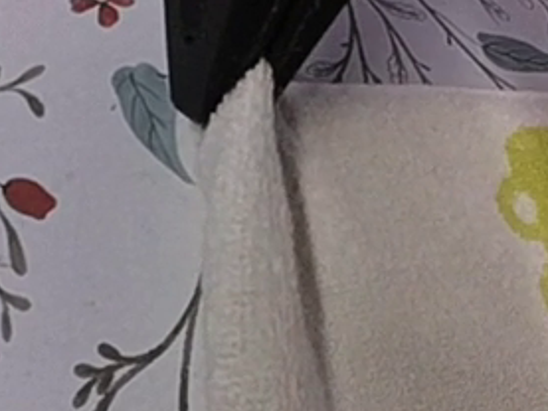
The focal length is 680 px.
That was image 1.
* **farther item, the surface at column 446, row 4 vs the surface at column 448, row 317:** surface at column 446, row 4
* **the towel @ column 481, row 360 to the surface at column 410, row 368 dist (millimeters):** 16
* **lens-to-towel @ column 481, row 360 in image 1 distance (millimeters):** 131
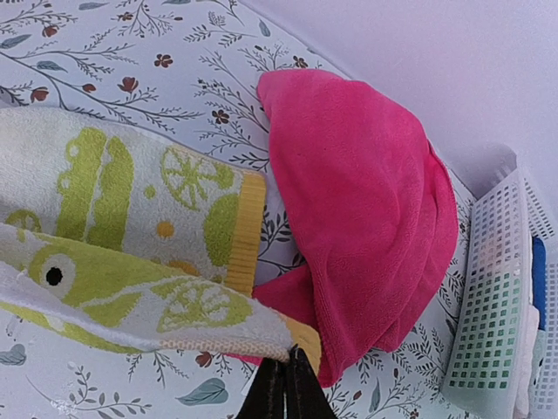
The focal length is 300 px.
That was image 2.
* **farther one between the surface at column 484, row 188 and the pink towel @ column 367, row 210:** surface at column 484, row 188
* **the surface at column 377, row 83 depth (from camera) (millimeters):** 345
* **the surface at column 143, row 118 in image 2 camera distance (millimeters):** 199
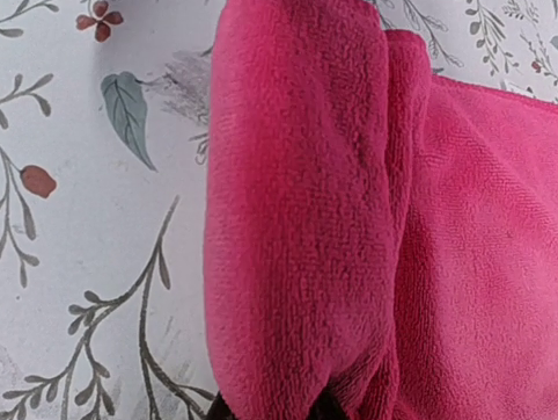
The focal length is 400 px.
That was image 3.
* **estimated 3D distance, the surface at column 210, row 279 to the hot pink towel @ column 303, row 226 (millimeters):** 24
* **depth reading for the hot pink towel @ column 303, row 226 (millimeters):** 80
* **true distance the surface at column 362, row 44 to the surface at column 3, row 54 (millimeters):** 106
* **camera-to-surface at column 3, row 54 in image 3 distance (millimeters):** 93
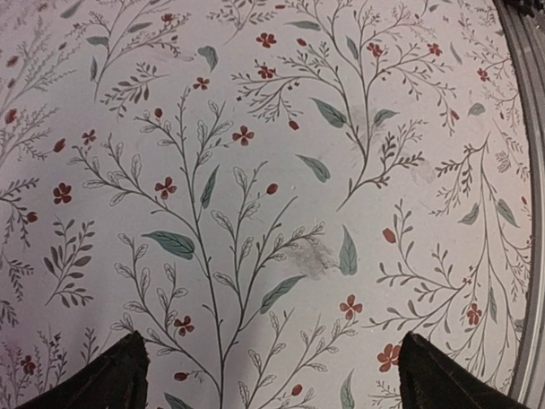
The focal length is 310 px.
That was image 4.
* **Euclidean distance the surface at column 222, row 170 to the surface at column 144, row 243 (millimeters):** 68
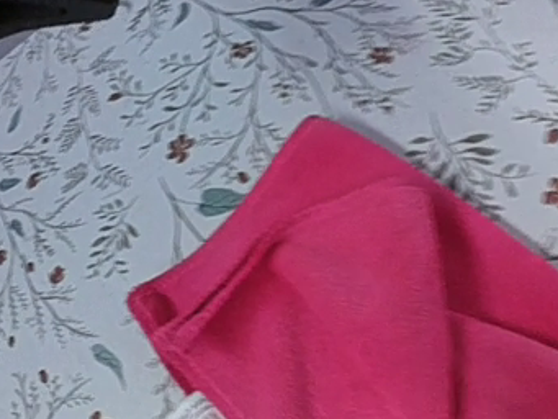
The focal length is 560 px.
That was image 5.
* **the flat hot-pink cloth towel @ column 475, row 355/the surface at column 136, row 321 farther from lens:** surface at column 136, row 321
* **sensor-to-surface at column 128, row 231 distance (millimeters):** 305
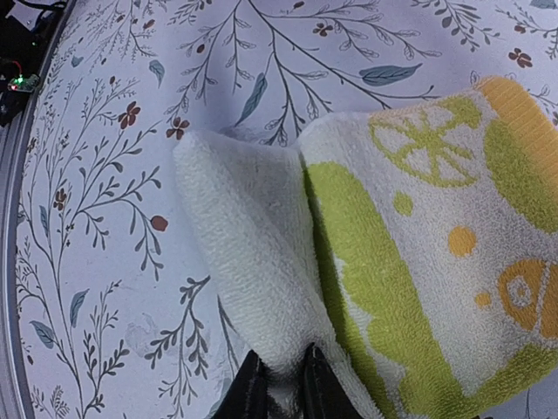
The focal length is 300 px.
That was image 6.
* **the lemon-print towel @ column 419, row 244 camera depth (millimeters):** 102
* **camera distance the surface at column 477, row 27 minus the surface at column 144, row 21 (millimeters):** -71
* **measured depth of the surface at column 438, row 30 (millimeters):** 138
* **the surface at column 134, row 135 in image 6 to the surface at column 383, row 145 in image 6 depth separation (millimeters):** 50
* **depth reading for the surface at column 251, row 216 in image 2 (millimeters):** 205
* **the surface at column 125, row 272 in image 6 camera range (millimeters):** 140
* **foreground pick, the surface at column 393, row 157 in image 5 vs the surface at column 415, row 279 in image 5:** surface at column 415, row 279 in image 5
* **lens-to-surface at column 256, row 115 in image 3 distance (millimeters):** 82
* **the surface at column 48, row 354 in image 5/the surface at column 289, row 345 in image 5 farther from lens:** surface at column 48, row 354 in image 5
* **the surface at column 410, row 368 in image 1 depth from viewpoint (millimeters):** 127
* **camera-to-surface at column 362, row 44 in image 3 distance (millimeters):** 91
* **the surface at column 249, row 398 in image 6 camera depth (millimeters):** 63
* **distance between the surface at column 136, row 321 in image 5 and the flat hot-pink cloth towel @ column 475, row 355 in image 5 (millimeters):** 152
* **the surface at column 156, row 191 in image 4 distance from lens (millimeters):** 188
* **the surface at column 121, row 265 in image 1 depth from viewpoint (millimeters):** 128
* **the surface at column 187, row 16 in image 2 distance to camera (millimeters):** 245
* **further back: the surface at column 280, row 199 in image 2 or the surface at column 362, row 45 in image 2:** surface at column 362, row 45 in image 2
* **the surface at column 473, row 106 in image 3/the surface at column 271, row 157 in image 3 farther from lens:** surface at column 473, row 106 in image 3
